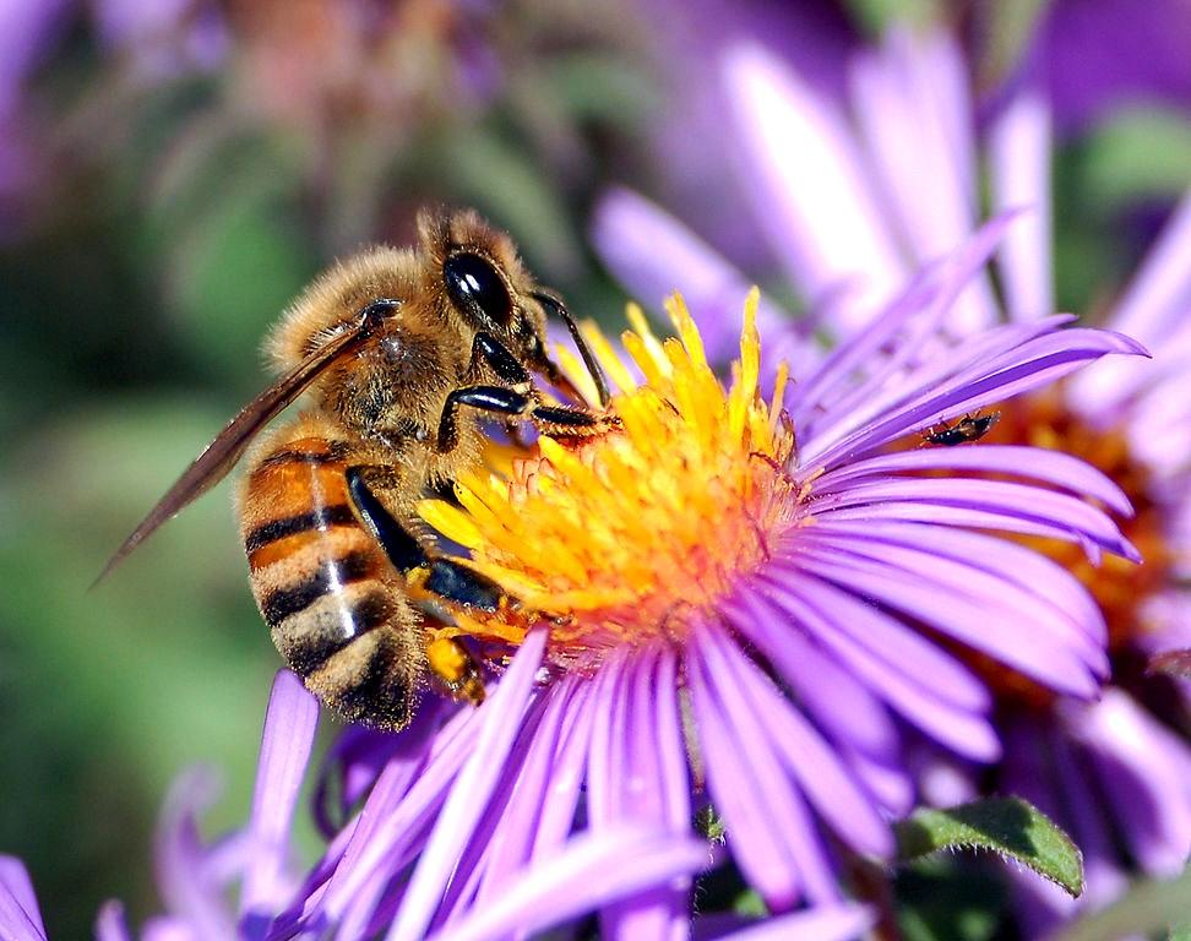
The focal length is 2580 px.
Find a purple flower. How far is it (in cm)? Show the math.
Pixel: (739, 619)
Edge pixels: (304, 925), (1131, 343)
Size in pixels = sqrt((1131 - 304)^2 + (925 - 343)^2) = 1011 px
Real size: about 2.4 cm
Distance from the camera = focal length * real size / size in pixels = 2580 * 2.4 / 1011 = 6.1 cm
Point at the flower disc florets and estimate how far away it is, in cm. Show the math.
Pixel: (636, 502)
Edge pixels: (478, 635), (783, 377)
Size in pixels = sqrt((783 - 478)^2 + (635 - 377)^2) = 399 px
Real size: about 1.0 cm
Distance from the camera = focal length * real size / size in pixels = 2580 * 1.0 / 399 = 6.5 cm
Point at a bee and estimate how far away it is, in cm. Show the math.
Pixel: (386, 457)
Edge pixels: (309, 689), (471, 211)
Size in pixels = sqrt((471 - 309)^2 + (689 - 211)^2) = 505 px
Real size: about 1.4 cm
Distance from the camera = focal length * real size / size in pixels = 2580 * 1.4 / 505 = 7.2 cm
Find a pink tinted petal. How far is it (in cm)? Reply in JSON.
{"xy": [978, 390], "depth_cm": 6.3}
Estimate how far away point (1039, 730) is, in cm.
7.4
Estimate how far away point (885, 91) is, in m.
0.086
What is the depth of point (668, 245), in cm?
8.7
